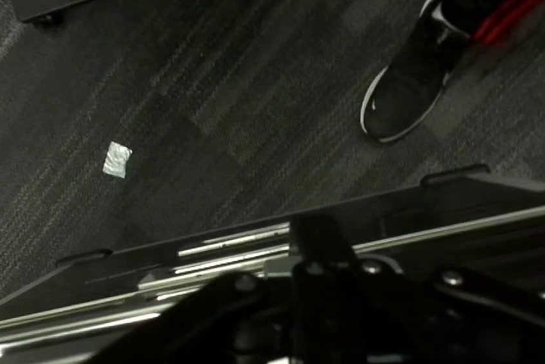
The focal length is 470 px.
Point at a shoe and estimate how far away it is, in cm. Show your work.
Location: (407, 86)
Edges: (393, 60), (441, 92)
Size in pixels = sqrt((441 - 393)^2 + (92 - 60)^2) = 58 px
Physical size: about 10.3 cm
Depth = focal length * physical size / size in pixels = 470 * 10.3 / 58 = 83.5 cm
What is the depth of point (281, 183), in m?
0.944
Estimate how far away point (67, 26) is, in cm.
92.2
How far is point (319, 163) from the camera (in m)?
0.929
